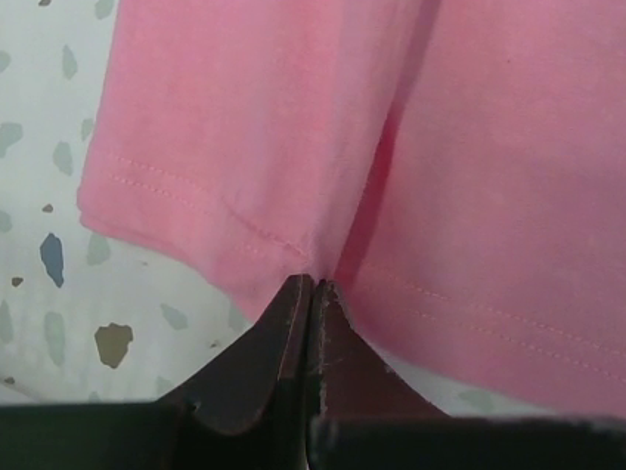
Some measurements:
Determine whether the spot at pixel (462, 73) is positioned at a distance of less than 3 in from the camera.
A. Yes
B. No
B. No
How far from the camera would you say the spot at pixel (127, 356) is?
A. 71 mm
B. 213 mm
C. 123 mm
B. 213 mm
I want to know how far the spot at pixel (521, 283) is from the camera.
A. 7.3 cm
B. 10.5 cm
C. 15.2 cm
C. 15.2 cm
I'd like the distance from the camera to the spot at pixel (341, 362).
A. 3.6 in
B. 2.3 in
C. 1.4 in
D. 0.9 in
A. 3.6 in
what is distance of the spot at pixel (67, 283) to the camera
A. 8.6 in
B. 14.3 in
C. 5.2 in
A. 8.6 in
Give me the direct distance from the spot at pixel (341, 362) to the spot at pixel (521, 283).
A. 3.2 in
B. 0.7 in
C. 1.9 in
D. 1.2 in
A. 3.2 in
